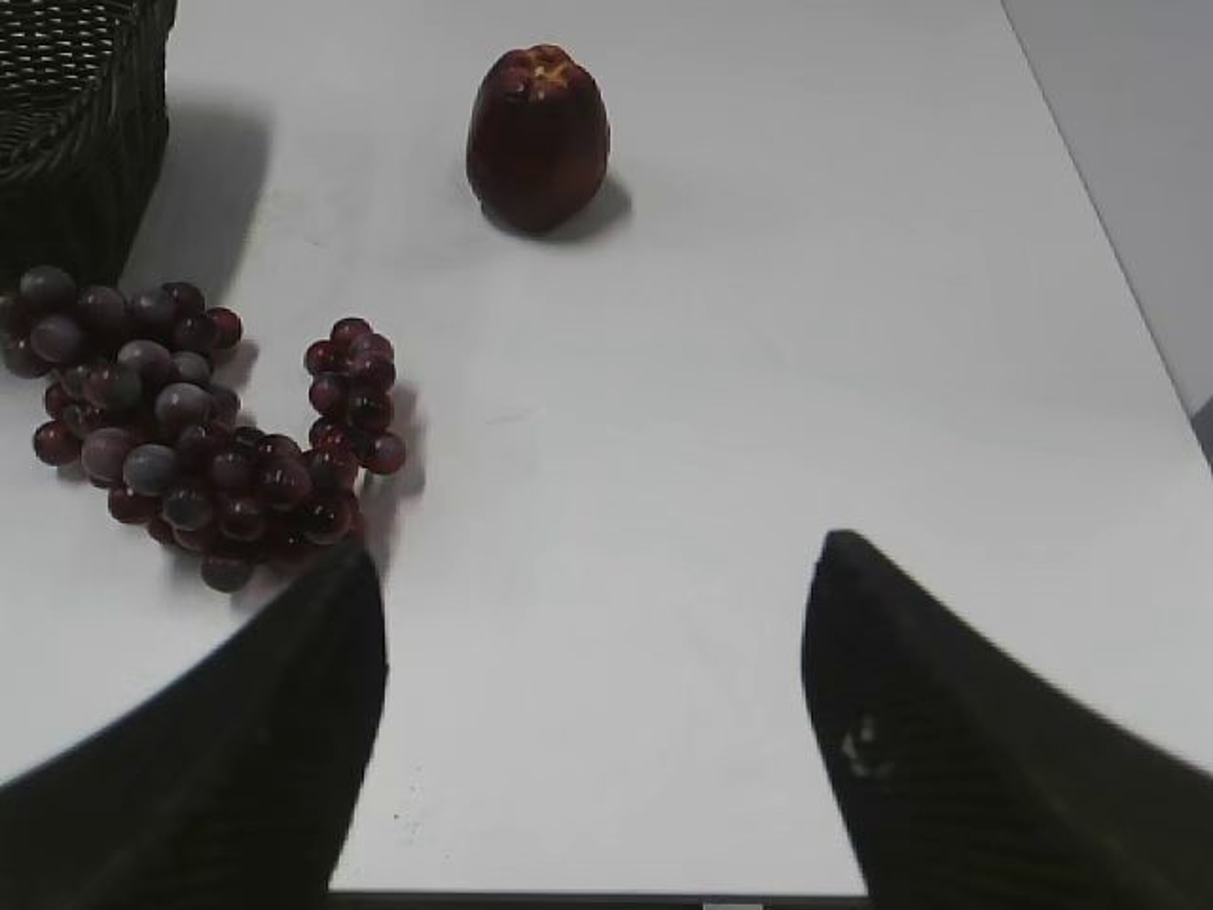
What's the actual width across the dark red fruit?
From the image, the width of the dark red fruit is estimated at 7.4cm.
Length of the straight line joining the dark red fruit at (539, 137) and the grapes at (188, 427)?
The grapes lie at a distance from the dark red fruit of about 22.1cm.
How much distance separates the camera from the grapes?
In camera coordinates, the grapes have a depth of 36.5cm.
